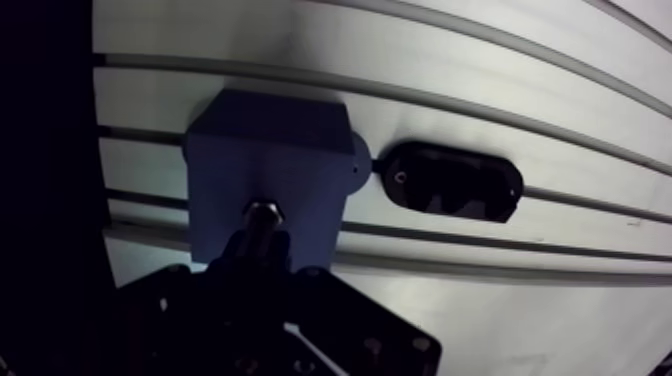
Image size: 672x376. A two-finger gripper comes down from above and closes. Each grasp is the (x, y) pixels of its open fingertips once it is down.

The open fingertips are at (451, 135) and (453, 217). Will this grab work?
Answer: Yes

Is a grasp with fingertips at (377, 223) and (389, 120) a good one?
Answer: No

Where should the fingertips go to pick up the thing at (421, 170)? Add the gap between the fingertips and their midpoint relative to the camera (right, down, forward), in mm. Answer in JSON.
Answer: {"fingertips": [[421, 221], [505, 134]], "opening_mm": 82, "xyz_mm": [86, -13, 242]}

